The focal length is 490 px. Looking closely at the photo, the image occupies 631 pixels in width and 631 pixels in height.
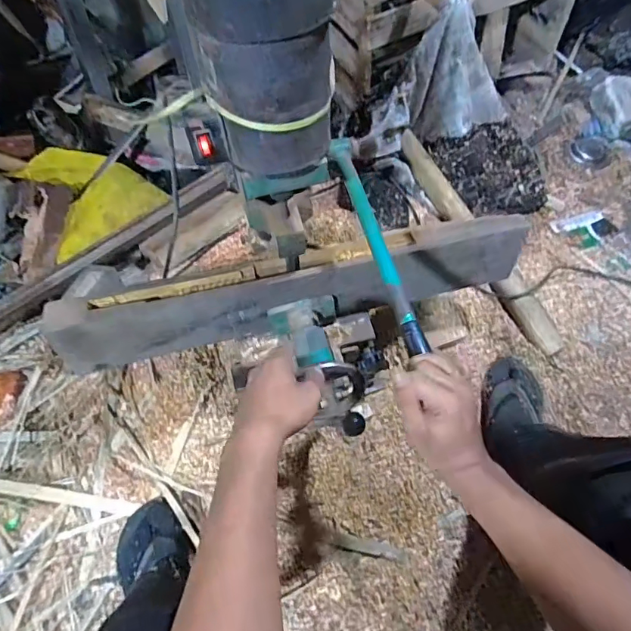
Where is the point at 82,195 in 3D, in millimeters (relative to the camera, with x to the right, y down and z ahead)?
(-548, -283, 1149)

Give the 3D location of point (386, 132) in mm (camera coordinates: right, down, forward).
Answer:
(158, -405, 1075)

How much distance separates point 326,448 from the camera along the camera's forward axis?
0.843m

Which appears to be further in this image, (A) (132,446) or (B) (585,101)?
(B) (585,101)

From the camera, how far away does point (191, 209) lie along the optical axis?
110.0cm

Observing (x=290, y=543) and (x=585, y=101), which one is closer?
(x=290, y=543)

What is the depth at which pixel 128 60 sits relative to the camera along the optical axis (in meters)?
1.317

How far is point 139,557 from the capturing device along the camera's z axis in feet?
2.506

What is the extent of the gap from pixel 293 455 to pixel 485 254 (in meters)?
0.459

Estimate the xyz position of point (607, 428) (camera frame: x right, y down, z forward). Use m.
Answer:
(0.531, 0.206, 0.886)

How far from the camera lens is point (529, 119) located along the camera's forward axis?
4.732 feet

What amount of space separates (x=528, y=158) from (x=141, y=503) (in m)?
1.157

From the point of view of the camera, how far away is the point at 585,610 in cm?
33.5

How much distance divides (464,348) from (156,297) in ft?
1.865

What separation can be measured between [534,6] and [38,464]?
1.624m

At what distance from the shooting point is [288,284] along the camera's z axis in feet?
2.404

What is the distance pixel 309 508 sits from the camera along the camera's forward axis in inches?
31.68

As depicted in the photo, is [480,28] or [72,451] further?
[480,28]

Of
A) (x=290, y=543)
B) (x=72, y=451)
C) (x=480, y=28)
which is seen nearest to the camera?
(x=290, y=543)

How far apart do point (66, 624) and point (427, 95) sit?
1189mm

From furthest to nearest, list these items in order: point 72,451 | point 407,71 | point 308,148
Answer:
point 407,71 → point 72,451 → point 308,148

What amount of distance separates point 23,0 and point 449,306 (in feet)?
4.073

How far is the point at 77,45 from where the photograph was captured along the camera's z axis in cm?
113.1
